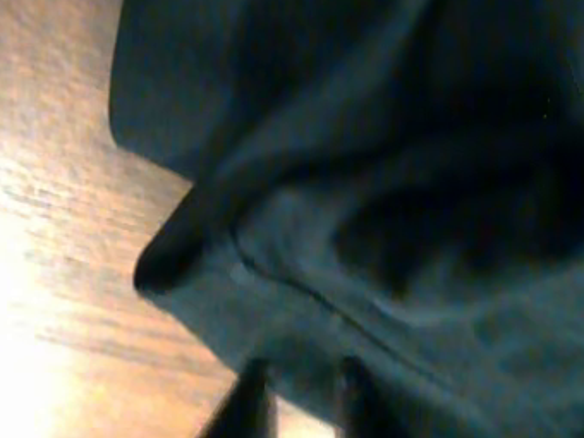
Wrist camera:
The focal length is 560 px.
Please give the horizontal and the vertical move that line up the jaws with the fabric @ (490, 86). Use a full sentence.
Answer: The end effector points straight at the fabric @ (490, 86) after shifting 4.5 centimetres right and 3.5 centimetres up.
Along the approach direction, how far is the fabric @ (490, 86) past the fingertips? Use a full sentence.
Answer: The fabric @ (490, 86) lies ahead of the gripper tips, along the gripper axis, by 6.3 centimetres.
